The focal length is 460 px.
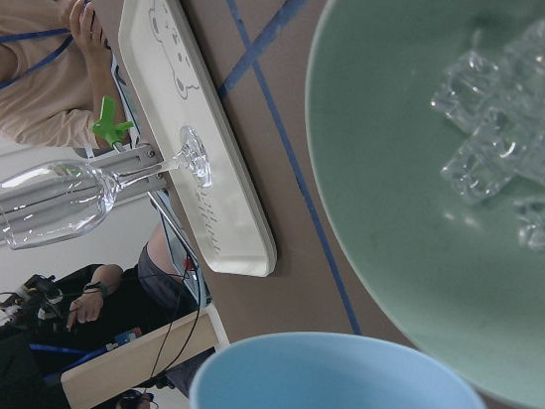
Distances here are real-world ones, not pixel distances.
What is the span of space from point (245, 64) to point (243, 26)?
3.0 cm

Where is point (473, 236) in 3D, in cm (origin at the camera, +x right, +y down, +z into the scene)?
(8.3, 1.3, 18.9)

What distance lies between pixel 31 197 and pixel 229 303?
0.292 meters

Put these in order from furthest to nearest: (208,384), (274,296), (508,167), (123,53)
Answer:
(123,53) > (274,296) > (508,167) > (208,384)

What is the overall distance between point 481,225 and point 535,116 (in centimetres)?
4.9

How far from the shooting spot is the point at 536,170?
16.6 centimetres

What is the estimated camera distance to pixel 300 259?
367 mm

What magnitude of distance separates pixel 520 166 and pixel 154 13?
1.364ft

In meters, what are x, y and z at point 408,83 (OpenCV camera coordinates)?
(0.054, -0.048, 0.184)

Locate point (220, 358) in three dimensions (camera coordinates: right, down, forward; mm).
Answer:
(-17, 52, 155)

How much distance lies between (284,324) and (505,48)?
0.305 metres

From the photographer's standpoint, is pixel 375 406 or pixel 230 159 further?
pixel 230 159

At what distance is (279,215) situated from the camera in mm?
389

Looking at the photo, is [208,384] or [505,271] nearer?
[208,384]

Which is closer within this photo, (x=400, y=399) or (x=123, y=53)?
(x=400, y=399)

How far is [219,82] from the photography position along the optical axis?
0.430 meters

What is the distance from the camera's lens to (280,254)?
15.69 inches

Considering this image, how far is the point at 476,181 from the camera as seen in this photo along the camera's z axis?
0.608ft

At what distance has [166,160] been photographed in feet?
2.115

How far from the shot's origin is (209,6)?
394mm

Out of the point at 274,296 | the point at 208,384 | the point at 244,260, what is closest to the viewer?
the point at 208,384

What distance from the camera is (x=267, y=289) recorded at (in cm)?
43.5
